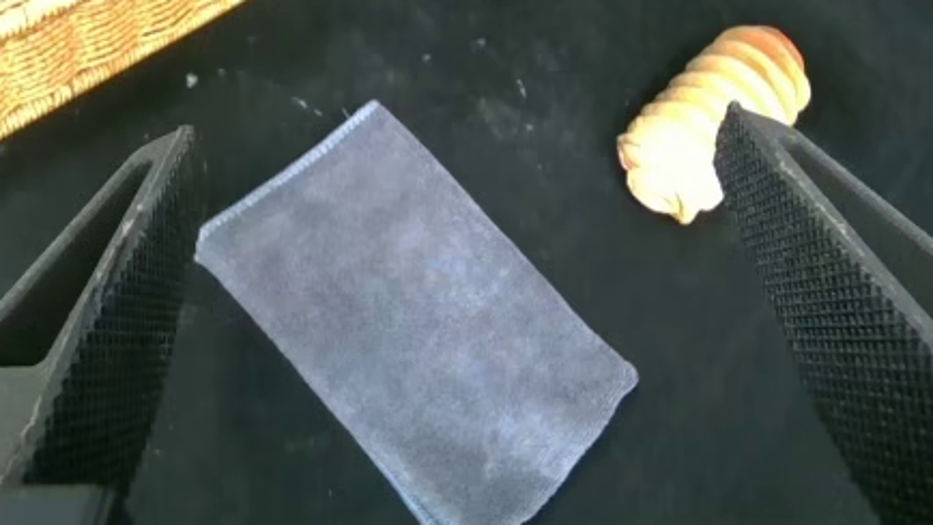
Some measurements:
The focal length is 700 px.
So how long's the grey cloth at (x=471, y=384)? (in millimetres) 178 mm
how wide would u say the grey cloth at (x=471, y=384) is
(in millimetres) 112 mm
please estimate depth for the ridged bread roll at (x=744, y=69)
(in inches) 15.0 in
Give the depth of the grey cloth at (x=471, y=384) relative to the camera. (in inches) 11.5 in
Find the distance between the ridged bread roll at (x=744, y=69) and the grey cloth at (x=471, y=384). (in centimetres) 23.2 cm
